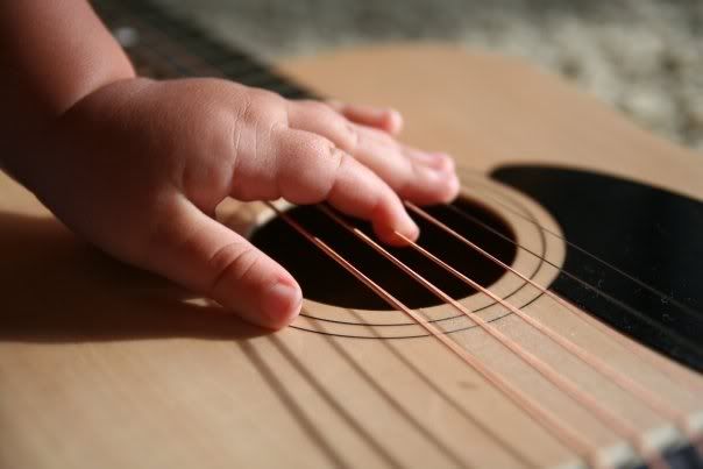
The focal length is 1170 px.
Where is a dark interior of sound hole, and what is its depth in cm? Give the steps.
Position in the image: (383, 270)
Opposite edges: (255, 244), (513, 254)
Apparent size = √((513 − 255)² + (254 − 244)²) = 258 px
Physical size ≈ 8.5 cm
Depth = focal length × physical size ÷ apparent size = 1170 × 8.5 ÷ 258 = 38.5 cm
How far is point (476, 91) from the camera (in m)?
0.491
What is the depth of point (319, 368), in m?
0.299
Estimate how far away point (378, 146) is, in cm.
36.7
